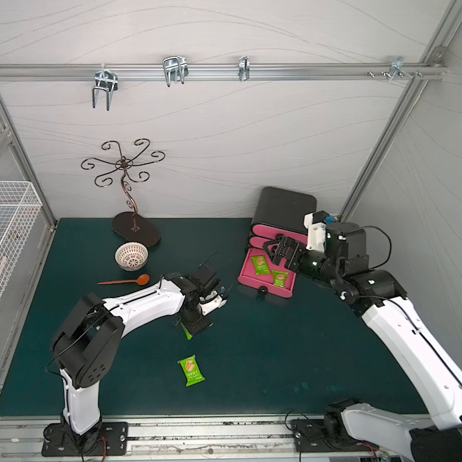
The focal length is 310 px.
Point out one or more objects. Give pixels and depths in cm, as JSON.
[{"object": "white patterned small bowl", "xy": [130, 257], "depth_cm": 110.4}, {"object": "green cookie pack bottom", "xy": [189, 366], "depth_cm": 85.6}, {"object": "brown metal hook stand", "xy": [135, 227], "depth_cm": 119.1}]
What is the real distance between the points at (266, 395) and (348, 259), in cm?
47.0
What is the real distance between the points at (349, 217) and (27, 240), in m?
1.166
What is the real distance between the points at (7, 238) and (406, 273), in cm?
98.7
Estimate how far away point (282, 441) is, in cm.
75.5
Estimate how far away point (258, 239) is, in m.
1.035
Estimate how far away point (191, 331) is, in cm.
80.4
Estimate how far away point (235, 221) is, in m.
1.224
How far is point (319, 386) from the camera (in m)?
0.836
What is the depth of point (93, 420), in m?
0.637
